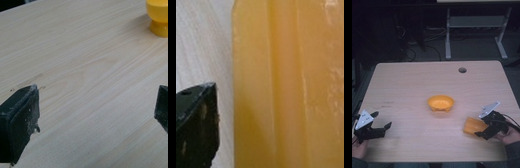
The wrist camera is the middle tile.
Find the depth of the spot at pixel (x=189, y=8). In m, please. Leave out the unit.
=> 0.159
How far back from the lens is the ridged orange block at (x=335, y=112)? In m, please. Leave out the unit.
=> 0.110
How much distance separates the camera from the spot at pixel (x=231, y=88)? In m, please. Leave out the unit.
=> 0.147
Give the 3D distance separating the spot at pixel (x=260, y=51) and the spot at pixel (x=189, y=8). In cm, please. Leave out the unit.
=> 6.0
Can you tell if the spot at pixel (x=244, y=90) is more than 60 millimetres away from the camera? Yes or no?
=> yes
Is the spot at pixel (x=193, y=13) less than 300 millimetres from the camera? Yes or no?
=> yes
